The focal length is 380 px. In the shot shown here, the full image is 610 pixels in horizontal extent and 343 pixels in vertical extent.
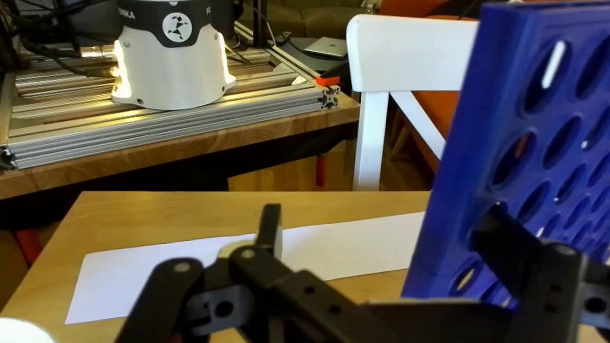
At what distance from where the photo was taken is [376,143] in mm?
538

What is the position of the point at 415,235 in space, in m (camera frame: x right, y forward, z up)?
(0.114, 0.386, -0.066)

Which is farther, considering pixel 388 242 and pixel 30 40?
pixel 30 40

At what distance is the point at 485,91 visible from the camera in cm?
11.2

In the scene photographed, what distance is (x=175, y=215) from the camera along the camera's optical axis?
1.294 feet

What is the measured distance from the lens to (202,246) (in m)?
0.360

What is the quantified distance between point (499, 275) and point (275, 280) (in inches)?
3.74

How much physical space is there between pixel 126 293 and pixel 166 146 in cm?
23.9

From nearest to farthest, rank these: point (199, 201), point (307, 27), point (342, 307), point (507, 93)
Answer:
point (342, 307), point (507, 93), point (199, 201), point (307, 27)

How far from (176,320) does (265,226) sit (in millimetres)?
52

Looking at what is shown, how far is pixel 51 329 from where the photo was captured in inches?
11.23

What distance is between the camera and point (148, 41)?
0.495 m

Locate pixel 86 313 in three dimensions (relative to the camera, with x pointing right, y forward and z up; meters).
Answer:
(-0.170, 0.297, -0.111)

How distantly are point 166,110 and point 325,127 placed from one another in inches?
9.37

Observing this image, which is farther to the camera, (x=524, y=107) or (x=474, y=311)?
(x=524, y=107)

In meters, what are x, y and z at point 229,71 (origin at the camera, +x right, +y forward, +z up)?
(-0.141, 0.713, 0.189)

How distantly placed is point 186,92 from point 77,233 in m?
0.240

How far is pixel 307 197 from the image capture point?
432mm

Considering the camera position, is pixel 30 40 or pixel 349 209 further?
pixel 30 40

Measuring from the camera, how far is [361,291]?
324mm

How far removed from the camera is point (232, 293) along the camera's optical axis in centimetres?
11.3

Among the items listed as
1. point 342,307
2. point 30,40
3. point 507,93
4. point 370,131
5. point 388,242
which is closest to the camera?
point 342,307

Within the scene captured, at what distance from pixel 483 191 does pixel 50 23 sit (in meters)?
0.822
